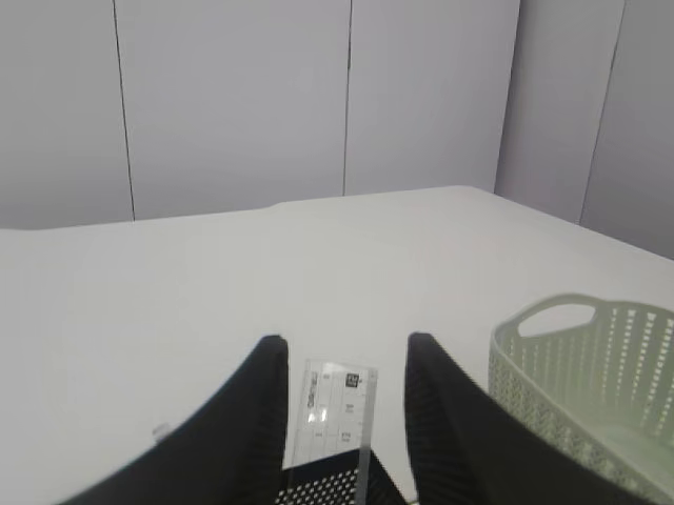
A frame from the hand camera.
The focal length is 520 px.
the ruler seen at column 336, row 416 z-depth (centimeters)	19.2
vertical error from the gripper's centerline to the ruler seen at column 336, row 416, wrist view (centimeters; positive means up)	-5.8
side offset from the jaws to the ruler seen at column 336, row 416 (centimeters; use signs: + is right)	-0.3
